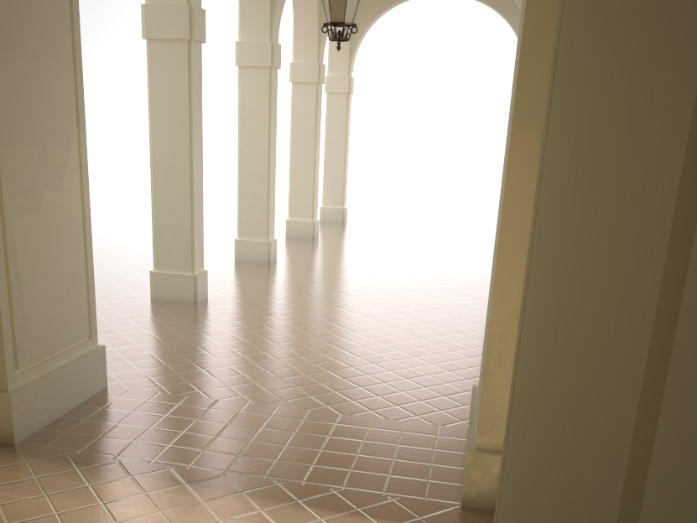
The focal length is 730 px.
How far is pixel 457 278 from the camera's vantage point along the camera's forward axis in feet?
45.4

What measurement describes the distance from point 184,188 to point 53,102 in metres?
4.44

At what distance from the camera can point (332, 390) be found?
7267 millimetres

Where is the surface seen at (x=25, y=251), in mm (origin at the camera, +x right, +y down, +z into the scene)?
(-2541, -76, 5782)

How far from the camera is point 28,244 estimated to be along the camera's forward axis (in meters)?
5.83

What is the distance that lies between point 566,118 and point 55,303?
5.84 metres

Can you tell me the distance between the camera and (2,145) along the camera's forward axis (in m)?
5.49

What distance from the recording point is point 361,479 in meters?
5.32

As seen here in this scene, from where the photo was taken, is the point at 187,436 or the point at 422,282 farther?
the point at 422,282

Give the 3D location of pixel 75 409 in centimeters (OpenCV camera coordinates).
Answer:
(-245, 132, 641)

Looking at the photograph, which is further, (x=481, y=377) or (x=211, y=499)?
(x=481, y=377)

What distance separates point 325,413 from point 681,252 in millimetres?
6383

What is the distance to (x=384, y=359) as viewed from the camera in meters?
8.46

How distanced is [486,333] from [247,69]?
985cm

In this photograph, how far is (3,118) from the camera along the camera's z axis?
5498 millimetres

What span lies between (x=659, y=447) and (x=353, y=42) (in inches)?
854

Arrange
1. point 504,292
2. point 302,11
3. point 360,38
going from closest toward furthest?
point 504,292, point 302,11, point 360,38

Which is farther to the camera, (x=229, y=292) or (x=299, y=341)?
(x=229, y=292)

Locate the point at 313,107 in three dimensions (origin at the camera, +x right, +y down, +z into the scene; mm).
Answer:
(-829, -3521, 17792)

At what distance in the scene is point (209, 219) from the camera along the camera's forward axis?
2135 cm

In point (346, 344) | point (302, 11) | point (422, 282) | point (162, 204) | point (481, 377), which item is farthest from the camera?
point (302, 11)

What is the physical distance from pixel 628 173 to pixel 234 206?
2511cm

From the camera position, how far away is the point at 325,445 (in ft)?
19.4
